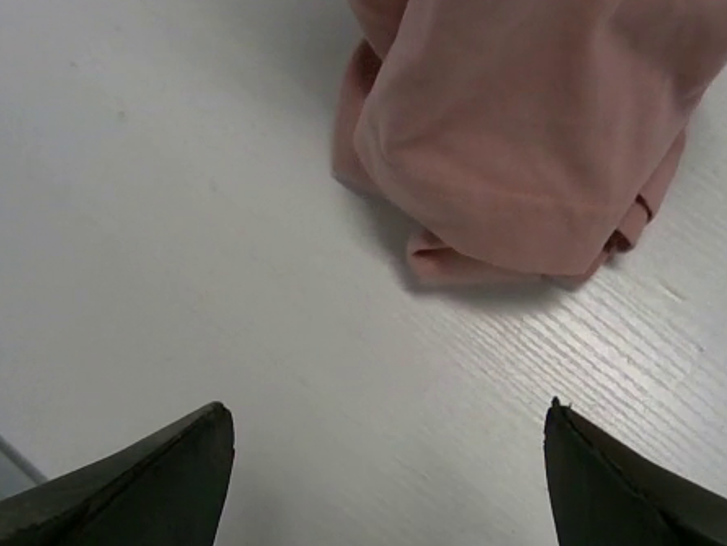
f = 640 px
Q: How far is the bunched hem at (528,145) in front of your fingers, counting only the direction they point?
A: ~9.8 cm
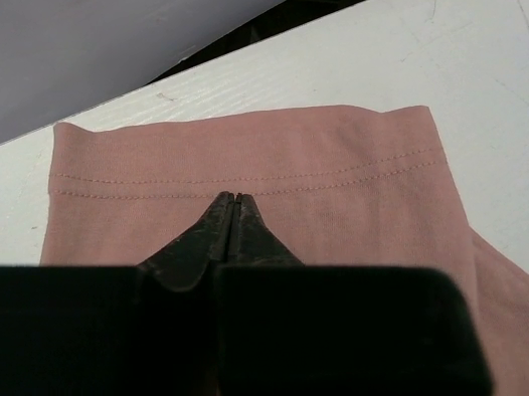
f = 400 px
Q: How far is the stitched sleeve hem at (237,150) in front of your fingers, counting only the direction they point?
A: ~2.3 cm
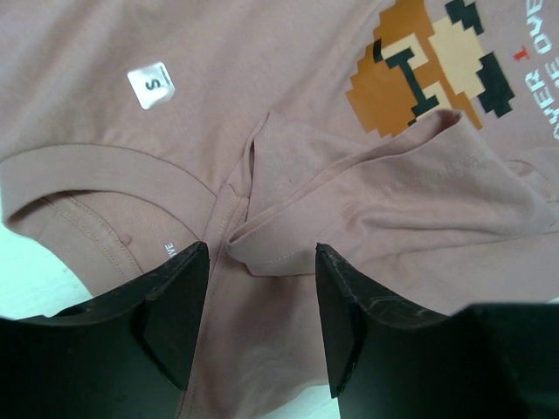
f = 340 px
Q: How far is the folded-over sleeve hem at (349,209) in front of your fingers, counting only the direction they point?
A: ~4.2 cm
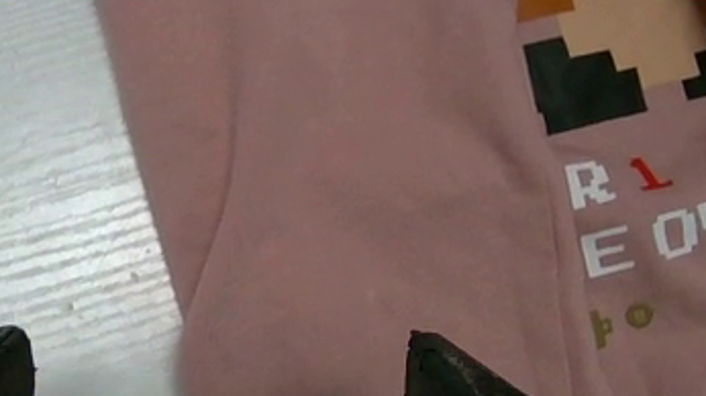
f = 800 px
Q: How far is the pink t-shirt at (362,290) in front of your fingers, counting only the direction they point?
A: ~4.8 cm
